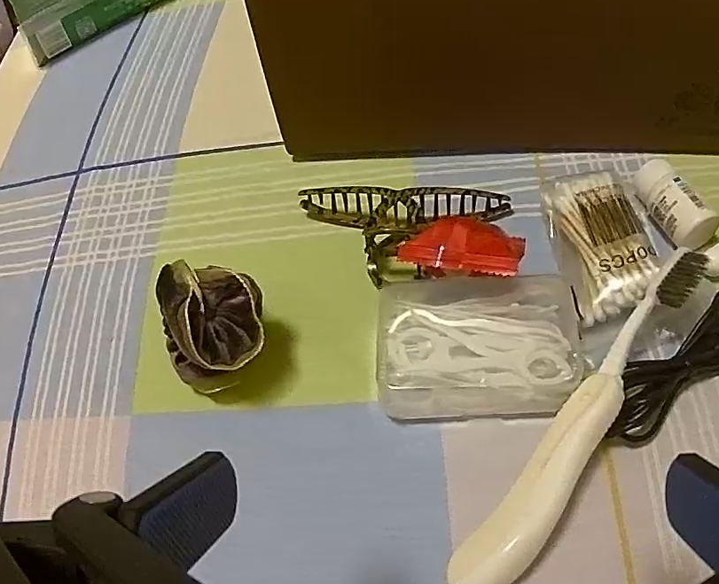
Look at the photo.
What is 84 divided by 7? 84 divided by 7 is 12.
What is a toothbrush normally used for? It is used for cleaning teeth.
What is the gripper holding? The gripper isn't holding anything.
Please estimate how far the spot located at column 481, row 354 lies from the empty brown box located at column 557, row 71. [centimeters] 14.2cm.
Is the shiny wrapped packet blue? No, it's red.
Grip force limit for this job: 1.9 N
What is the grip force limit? The grip force limit is 1.9 N.
